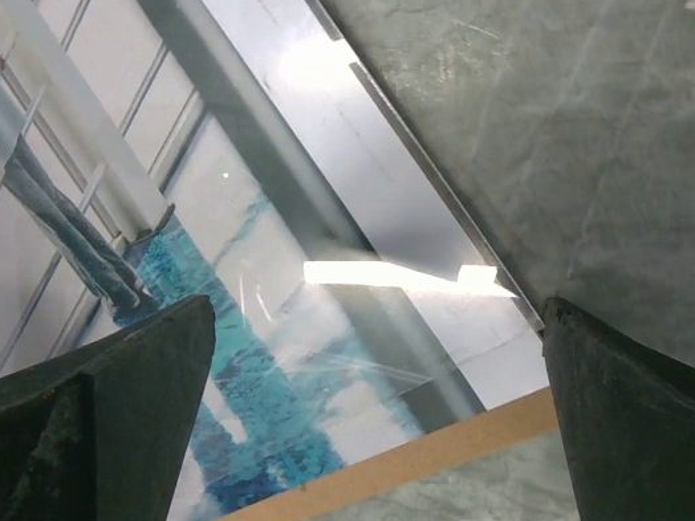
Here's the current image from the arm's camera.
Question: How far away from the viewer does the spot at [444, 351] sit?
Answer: 6.6 in

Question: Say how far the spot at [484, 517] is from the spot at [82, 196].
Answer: 7.1 in

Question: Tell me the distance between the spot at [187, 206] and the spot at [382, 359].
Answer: 3.2 in

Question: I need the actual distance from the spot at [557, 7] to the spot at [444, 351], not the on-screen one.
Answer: 3.8 in

